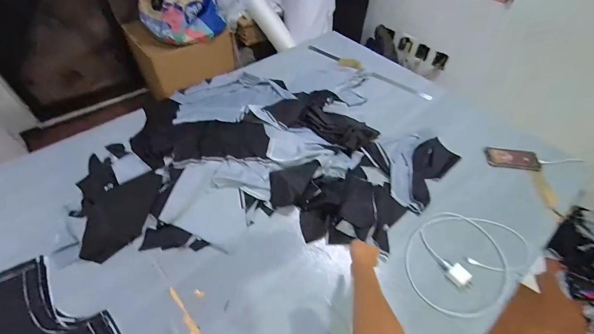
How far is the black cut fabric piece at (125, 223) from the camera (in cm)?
78.5
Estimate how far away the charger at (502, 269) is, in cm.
74.0
